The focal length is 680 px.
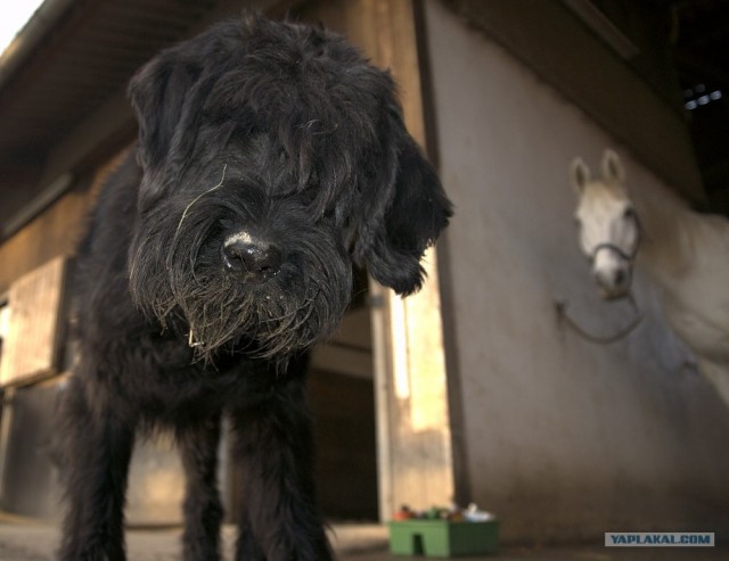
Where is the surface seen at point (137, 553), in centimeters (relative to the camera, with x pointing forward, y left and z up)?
(295, 99, -119)

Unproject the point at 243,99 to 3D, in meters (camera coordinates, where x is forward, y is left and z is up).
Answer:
(1.38, 0.25, 0.37)

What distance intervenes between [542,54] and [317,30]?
4.57m

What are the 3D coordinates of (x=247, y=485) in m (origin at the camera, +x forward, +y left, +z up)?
(1.90, 0.33, -0.58)

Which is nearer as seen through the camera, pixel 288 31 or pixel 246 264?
pixel 246 264

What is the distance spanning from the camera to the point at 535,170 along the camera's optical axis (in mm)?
5328

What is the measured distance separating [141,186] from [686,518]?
5.73m

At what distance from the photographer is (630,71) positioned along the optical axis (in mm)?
7086

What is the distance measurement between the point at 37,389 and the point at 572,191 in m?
5.56

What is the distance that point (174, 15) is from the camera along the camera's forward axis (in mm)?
5461

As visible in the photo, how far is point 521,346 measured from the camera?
4555 mm

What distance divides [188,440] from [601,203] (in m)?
3.14

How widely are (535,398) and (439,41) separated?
8.36 ft

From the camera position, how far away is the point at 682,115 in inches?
310

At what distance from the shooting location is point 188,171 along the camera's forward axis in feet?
4.54

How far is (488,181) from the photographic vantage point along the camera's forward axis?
476 cm

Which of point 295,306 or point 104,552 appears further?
point 104,552

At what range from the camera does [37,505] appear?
653cm

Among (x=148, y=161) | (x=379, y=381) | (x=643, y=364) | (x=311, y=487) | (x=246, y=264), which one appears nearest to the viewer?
(x=246, y=264)

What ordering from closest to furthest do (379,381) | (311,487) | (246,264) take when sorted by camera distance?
(246,264) → (311,487) → (379,381)

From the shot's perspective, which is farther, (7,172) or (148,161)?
(7,172)

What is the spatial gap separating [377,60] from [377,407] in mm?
2372

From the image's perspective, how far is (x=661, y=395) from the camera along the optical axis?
6.02 m
